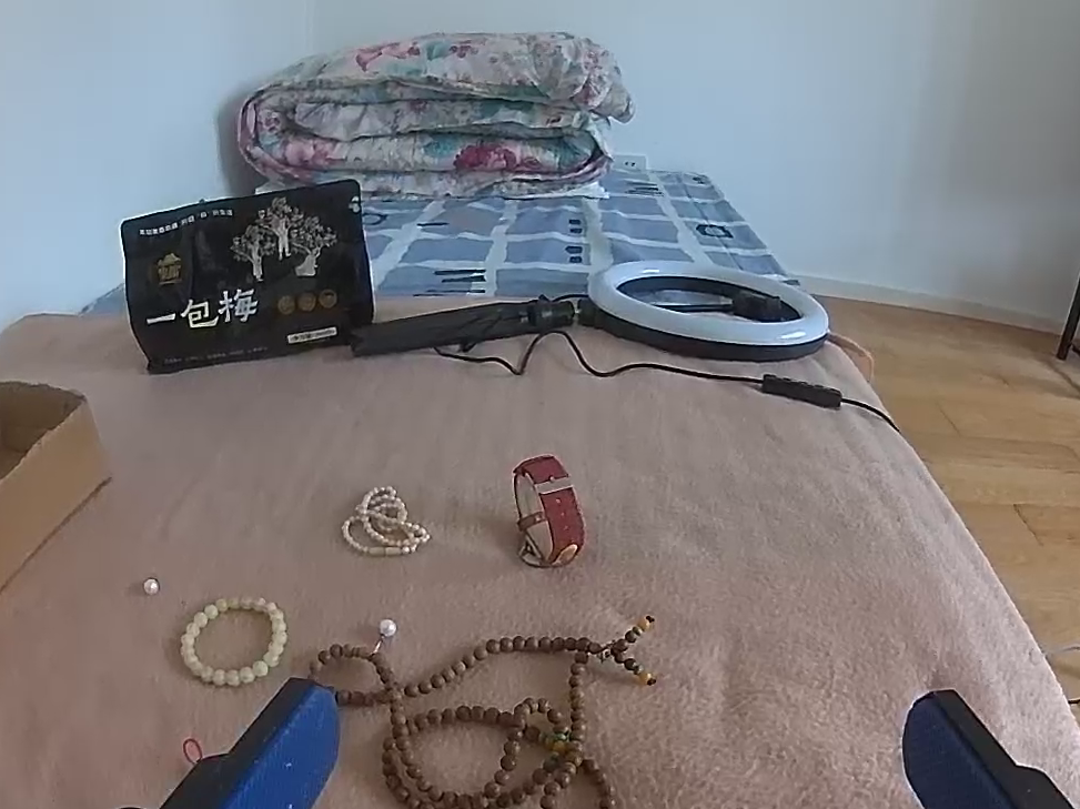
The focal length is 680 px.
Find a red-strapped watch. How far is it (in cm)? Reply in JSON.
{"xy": [551, 508], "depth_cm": 34.1}
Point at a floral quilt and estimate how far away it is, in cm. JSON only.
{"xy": [433, 112], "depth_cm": 108.5}
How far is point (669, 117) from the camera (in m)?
1.519
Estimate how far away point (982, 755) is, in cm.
8.2
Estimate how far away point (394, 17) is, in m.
1.321
